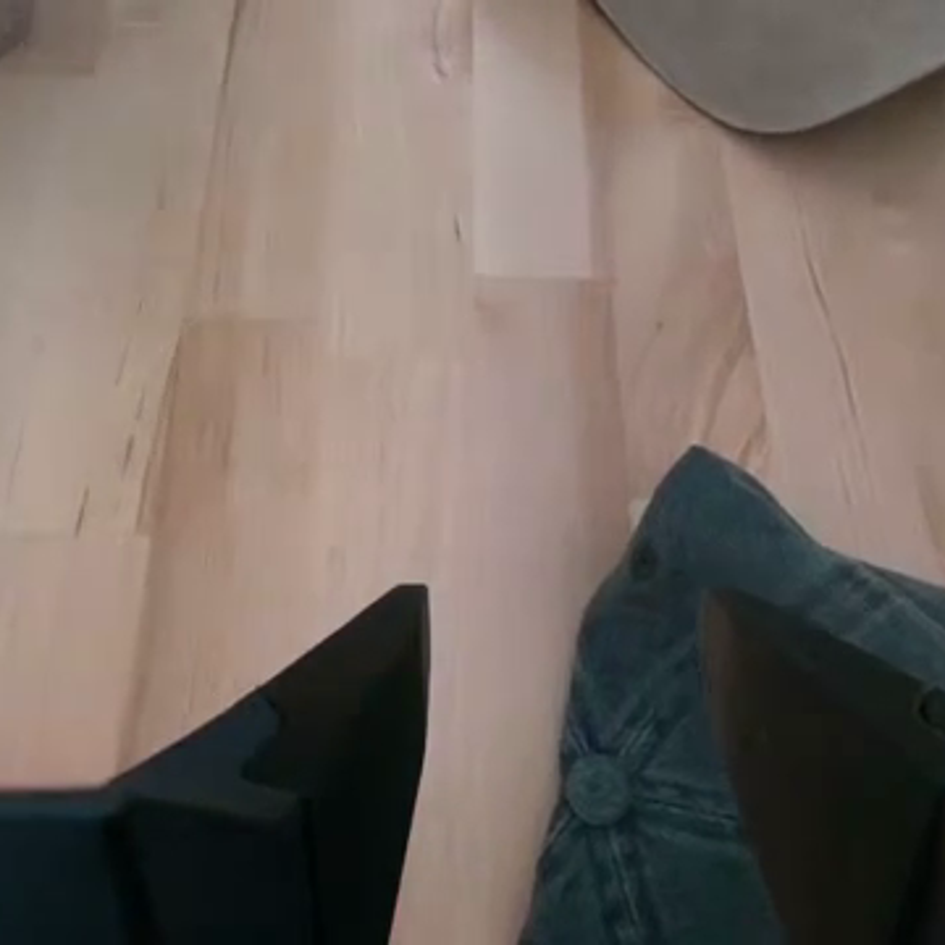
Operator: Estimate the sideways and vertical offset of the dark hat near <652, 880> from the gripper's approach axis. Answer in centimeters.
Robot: You'd move 2.9 cm to the right and 10.8 cm down.
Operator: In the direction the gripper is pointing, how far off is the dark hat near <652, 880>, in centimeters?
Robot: About 6.6 cm along the axis.
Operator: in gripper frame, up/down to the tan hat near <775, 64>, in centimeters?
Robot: Target offset 9.3 cm up.
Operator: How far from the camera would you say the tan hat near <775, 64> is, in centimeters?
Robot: 30.3 cm.
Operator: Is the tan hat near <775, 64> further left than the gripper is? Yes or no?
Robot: No.
